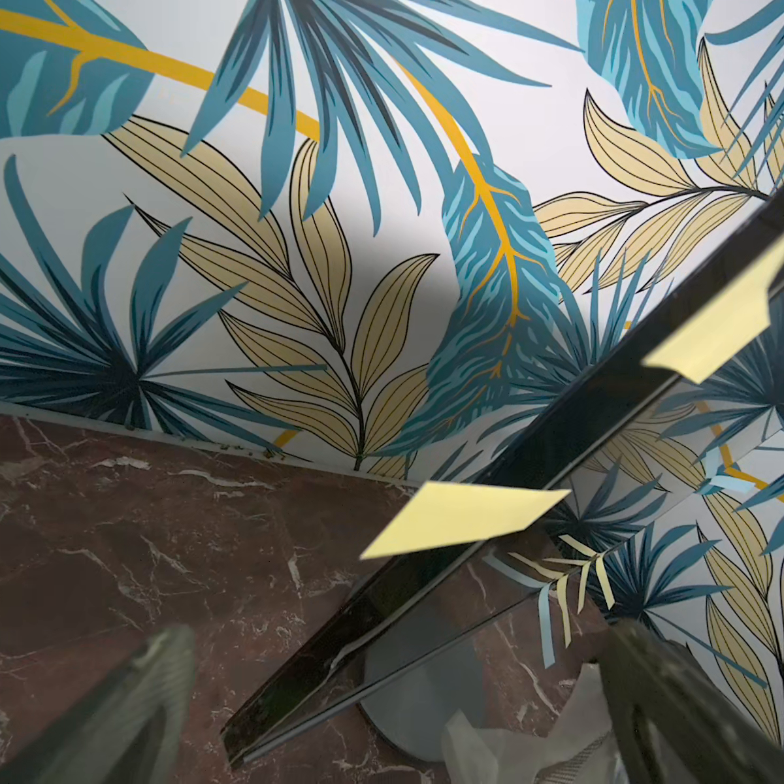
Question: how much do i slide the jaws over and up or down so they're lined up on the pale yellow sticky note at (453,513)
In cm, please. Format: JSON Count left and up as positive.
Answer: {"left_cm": -1.1, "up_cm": 2.8}

